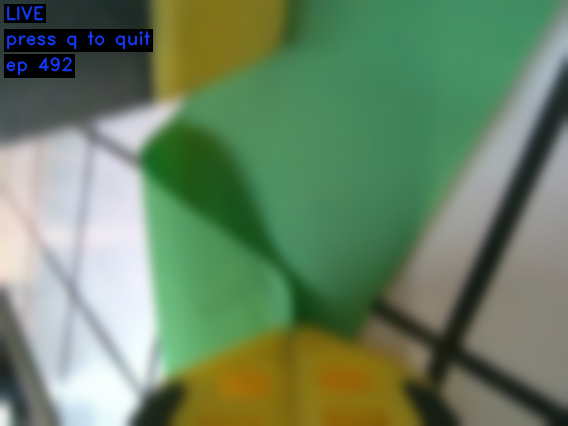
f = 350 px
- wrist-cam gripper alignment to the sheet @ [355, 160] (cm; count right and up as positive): (1.5, 4.7)
